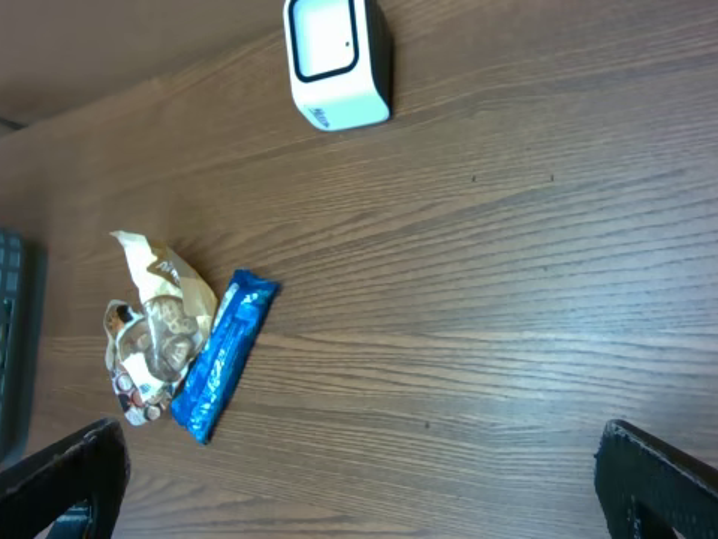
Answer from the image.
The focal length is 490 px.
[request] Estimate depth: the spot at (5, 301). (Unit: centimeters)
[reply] It's 67.7 centimeters away.
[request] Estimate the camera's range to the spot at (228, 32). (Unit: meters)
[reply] 0.618 meters from the camera.
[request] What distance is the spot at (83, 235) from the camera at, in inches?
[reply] Roughly 28.4 inches.
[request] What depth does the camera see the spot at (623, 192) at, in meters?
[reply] Roughly 0.375 meters.
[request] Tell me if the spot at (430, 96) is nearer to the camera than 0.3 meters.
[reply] No
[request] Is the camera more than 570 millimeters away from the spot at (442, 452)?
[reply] No
